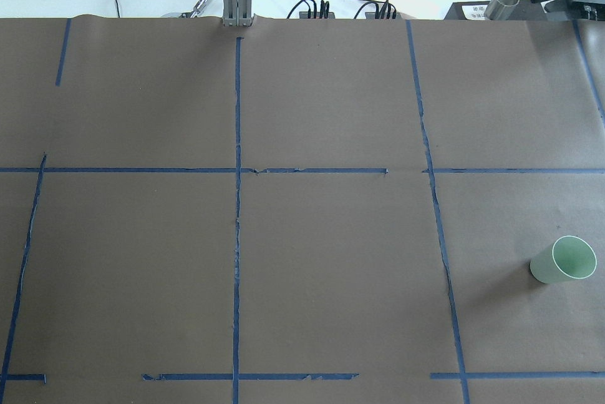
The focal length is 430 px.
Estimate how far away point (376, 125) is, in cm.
93.7
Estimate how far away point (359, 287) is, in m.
0.817
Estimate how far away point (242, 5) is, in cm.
97.7
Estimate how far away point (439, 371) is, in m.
0.760
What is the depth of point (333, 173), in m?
0.900
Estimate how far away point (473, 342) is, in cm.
78.4
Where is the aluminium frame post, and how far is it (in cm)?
(237, 12), 99.0 cm
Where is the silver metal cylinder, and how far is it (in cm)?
(497, 9), 107.7 cm
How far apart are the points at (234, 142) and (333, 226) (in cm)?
27.5
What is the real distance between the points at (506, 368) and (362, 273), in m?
0.295
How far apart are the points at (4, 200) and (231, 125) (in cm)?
48.4
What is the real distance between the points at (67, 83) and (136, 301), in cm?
52.6
